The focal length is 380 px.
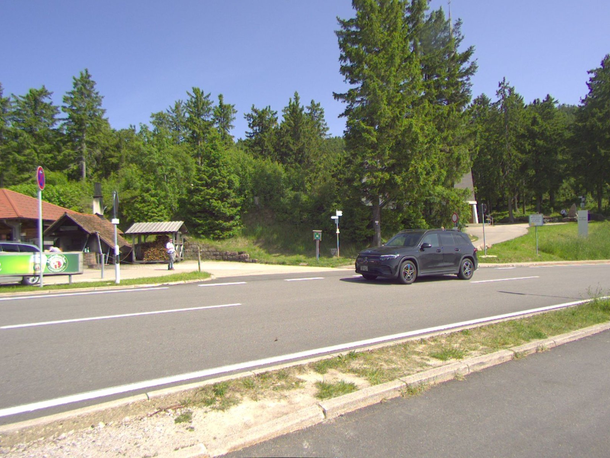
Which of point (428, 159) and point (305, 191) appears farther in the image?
point (305, 191)

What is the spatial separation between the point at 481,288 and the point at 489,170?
5959 centimetres

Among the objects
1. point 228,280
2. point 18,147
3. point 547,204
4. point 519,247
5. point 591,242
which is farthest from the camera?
point 547,204

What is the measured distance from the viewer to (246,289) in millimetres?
9393

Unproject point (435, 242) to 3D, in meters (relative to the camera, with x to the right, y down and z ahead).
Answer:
(4.13, 0.42, 12.20)

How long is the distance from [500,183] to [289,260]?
49.4m

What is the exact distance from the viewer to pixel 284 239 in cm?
2826

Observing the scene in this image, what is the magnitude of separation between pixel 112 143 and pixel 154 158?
40060mm

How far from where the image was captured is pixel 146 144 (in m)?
31.3

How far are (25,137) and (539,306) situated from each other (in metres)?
64.7

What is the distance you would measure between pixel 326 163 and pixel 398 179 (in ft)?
161

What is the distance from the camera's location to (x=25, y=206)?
84.2 feet

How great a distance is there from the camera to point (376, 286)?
33.0ft

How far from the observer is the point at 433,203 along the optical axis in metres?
36.3

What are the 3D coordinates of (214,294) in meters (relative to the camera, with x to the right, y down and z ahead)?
(-2.10, 1.45, 8.58)

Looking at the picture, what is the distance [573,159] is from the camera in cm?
5544

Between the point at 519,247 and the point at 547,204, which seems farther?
the point at 547,204

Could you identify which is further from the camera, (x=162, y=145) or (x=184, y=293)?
(x=162, y=145)

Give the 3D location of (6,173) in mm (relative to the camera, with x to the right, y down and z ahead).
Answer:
(-54592, -9723, 66012)

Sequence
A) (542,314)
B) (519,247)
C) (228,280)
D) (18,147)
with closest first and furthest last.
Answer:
(542,314), (228,280), (519,247), (18,147)

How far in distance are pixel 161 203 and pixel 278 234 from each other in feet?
32.9

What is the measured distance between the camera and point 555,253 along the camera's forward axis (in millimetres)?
27614

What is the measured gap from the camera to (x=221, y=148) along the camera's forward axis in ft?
101
